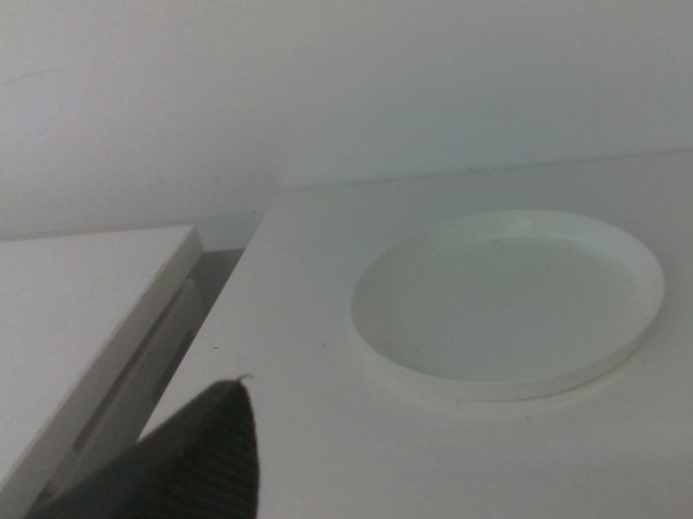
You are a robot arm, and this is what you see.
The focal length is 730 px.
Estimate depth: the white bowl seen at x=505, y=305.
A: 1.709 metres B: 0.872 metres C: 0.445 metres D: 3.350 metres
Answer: C
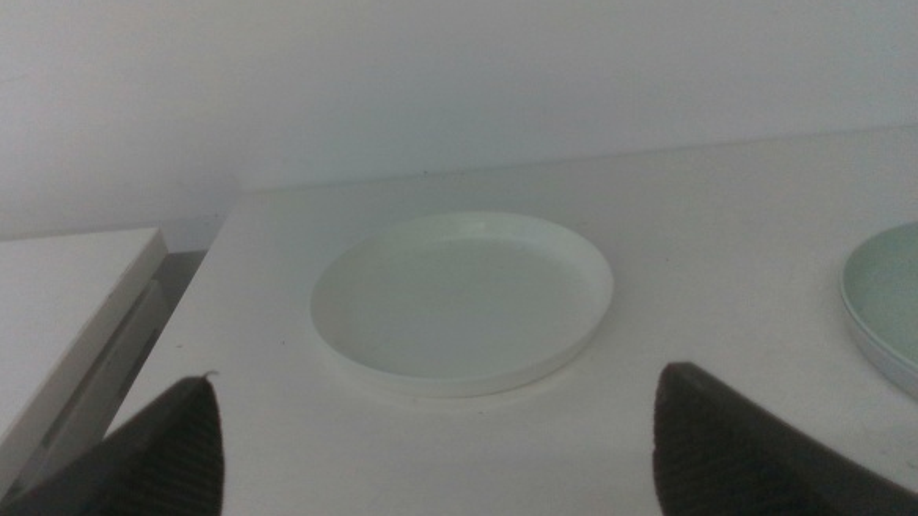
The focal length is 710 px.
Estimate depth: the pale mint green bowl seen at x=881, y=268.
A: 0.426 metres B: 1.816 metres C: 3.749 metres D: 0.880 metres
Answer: A
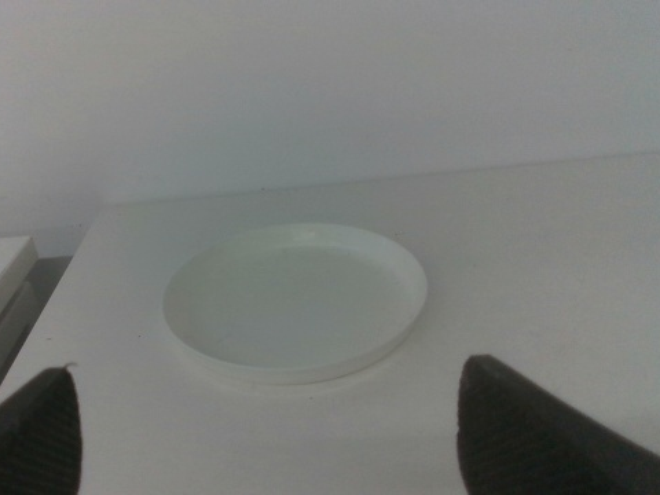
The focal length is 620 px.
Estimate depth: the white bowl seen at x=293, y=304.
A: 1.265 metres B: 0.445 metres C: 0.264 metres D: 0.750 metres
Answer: B
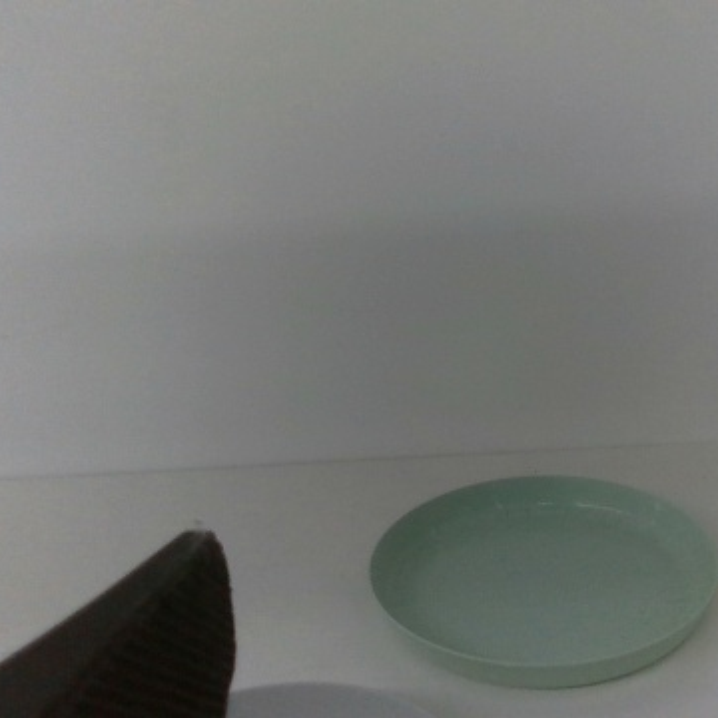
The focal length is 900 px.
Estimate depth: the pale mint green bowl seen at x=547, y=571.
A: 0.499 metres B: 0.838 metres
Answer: A
